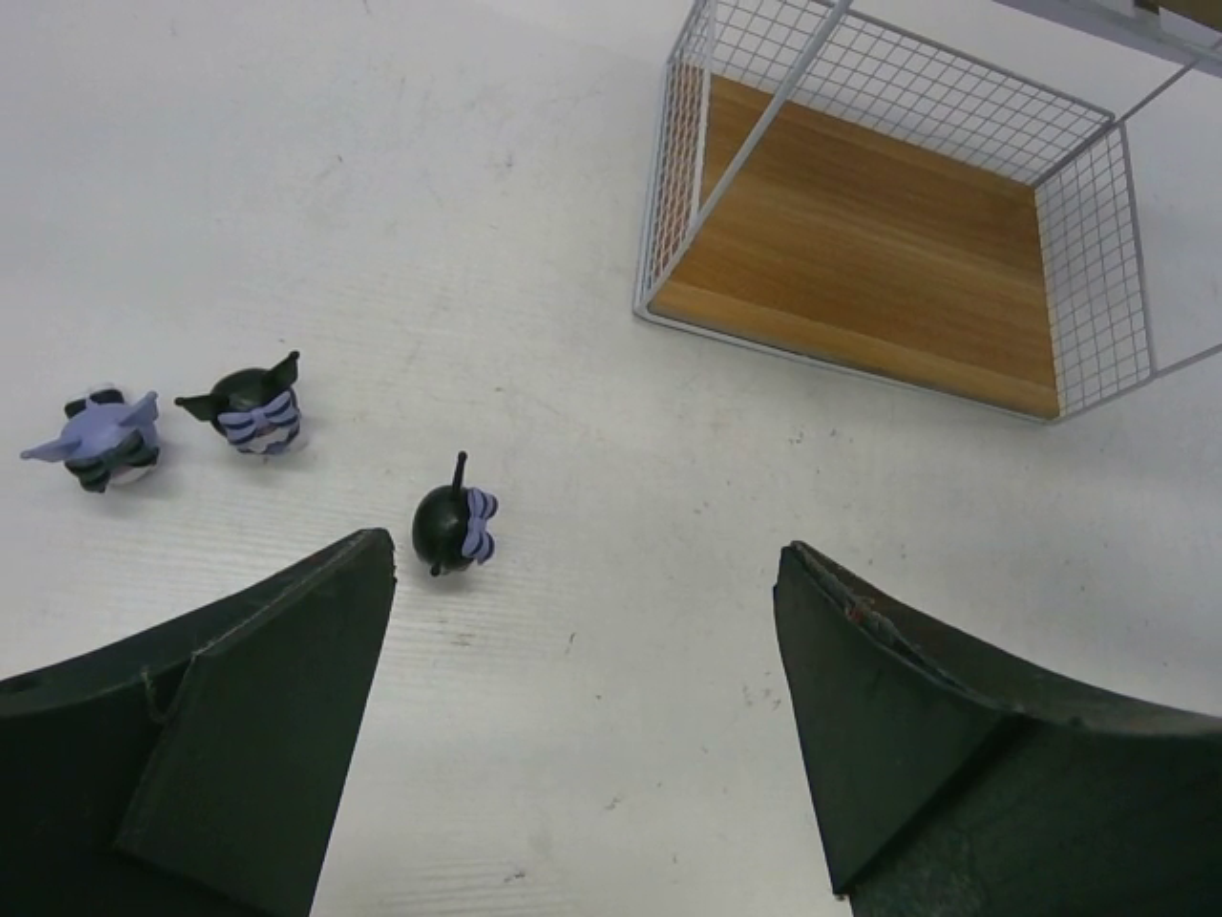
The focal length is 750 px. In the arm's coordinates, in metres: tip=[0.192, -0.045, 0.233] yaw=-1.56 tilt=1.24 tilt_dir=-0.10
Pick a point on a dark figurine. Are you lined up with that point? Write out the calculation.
Dark figurine: at (249, 405)
Where the gripper would land if it went straight down: (462, 655)
Error right in the picture ≈ -0.100 m
Error up in the picture ≈ 0.093 m
Picture right, in the arm's axes = (cos(yaw), sin(yaw)) = (cos(-1.56), sin(-1.56)) = (0.011, -1.000)
Picture up, in the arm's axes = (-sin(yaw), cos(yaw)) = (1.000, 0.011)
Move = error right × picture right + error up × picture up = -0.100 × (0.011, -1.000) + 0.093 × (1.000, 0.011) = (0.092, 0.101) m
New position = tip + move = (0.192, -0.045) + (0.092, 0.101) = (0.284, 0.056) m
Length of the move = √(0.092² + 0.101²) = 0.137 m
Lined up (within 0.02 m)? 0.137 ≥ 0.02, so no
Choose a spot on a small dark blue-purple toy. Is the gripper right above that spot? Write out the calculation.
Small dark blue-purple toy: at (107, 447)
Where the gripper would land if it went straight down: (462, 655)
Error right in the picture ≈ -0.151 m
Error up in the picture ≈ 0.072 m
Picture right, in the arm's axes = (cos(yaw), sin(yaw)) = (cos(-1.56), sin(-1.56)) = (0.011, -1.000)
Picture up, in the arm's axes = (-sin(yaw), cos(yaw)) = (1.000, 0.011)
Move = error right × picture right + error up × picture up = -0.151 × (0.011, -1.000) + 0.072 × (1.000, 0.011) = (0.070, 0.152) m
New position = tip + move = (0.192, -0.045) + (0.070, 0.152) = (0.262, 0.107) m
Length of the move = √(0.070² + 0.152²) = 0.167 m
Lined up (within 0.02 m)? 0.167 ≥ 0.02, so no
